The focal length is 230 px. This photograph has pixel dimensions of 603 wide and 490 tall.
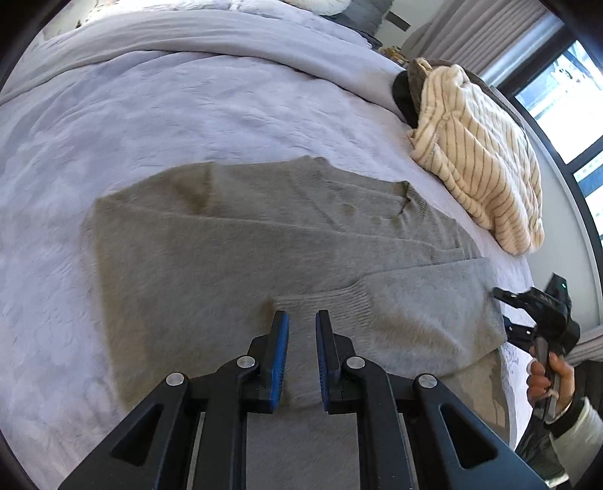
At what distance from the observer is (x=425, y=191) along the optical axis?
303 millimetres

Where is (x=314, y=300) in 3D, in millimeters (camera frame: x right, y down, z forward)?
(9, 34, 167)

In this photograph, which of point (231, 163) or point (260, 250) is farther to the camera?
point (231, 163)

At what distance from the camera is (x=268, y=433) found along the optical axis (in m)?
0.117

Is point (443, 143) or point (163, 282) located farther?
point (443, 143)

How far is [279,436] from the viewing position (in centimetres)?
11.8

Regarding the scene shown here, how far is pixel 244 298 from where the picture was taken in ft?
0.490

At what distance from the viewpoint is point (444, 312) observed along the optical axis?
21.5 centimetres

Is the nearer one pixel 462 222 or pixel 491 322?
pixel 491 322

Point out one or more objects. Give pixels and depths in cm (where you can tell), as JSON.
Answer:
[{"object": "window", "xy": [565, 94]}, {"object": "lavender bedspread", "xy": [150, 112], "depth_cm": 18.2}, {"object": "grey knit sweater", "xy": [245, 241], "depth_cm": 16.5}, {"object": "cream striped knit garment", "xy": [479, 150], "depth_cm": 29.8}]

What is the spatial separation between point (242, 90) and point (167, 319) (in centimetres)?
29.5

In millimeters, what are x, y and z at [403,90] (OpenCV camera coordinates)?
(235, -385, 405)

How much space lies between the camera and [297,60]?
0.321 meters

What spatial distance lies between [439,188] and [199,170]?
35.2 centimetres

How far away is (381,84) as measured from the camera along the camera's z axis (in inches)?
16.16

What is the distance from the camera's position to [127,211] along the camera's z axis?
136 millimetres

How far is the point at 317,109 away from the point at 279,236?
0.770 ft

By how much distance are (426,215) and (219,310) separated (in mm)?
264
